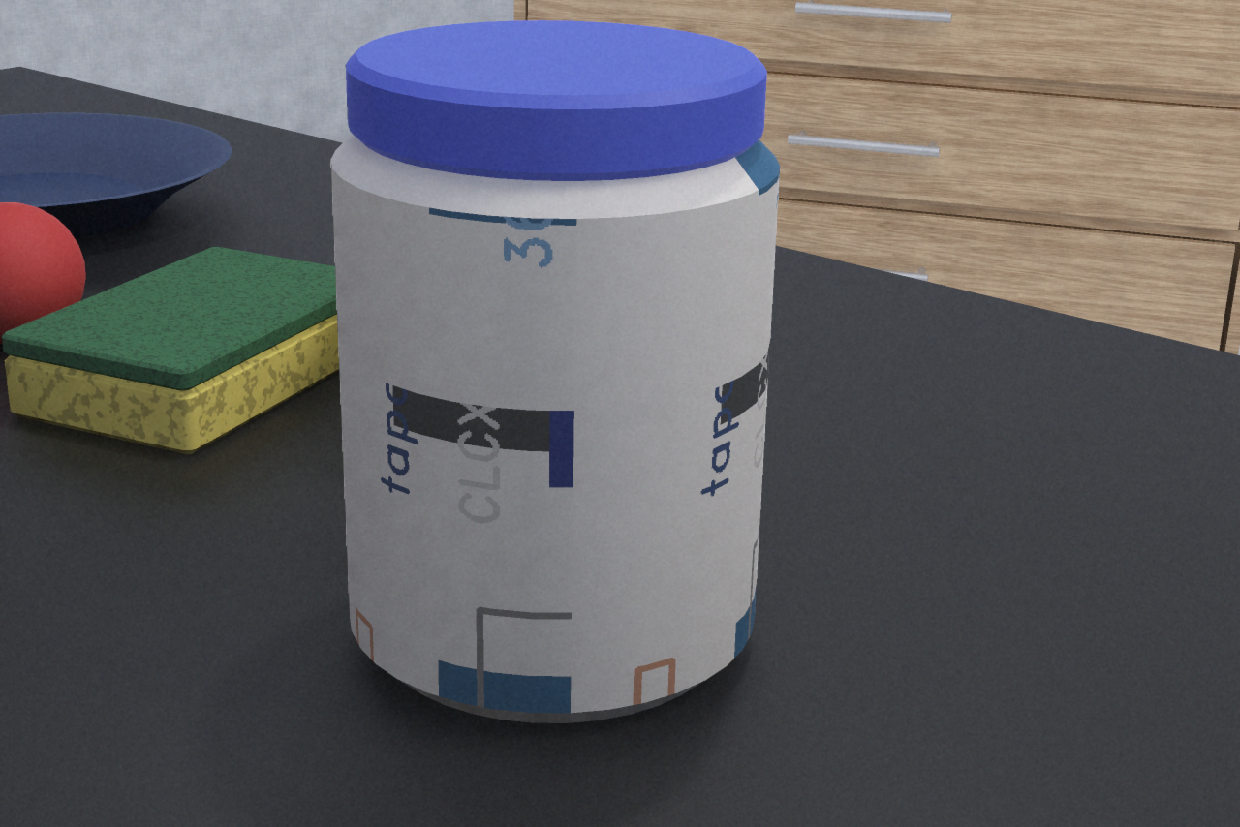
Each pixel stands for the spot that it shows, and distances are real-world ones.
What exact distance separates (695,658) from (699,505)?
3.3 centimetres

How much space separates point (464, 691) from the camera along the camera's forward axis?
33.7 centimetres

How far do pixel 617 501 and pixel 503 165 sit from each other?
6.5 centimetres

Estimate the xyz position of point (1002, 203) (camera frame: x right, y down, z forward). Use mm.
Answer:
(409, -225, 1884)

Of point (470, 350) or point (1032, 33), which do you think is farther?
point (1032, 33)

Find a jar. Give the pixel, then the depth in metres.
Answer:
[553,360], 0.308 metres

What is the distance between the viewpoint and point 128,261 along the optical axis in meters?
0.62

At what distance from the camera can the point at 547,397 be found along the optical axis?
311 mm

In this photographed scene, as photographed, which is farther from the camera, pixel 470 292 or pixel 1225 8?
pixel 1225 8

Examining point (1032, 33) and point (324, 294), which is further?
point (1032, 33)

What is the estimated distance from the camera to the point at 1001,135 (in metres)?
1.86

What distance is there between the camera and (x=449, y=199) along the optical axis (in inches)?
11.93

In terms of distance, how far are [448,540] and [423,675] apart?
0.03 m

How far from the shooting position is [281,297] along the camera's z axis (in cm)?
50.6

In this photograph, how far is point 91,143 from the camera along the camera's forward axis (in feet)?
2.37

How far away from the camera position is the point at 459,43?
33.9 centimetres

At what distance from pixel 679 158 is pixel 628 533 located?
0.07 meters

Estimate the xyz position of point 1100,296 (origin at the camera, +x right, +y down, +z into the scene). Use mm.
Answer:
(516, -125, 1888)
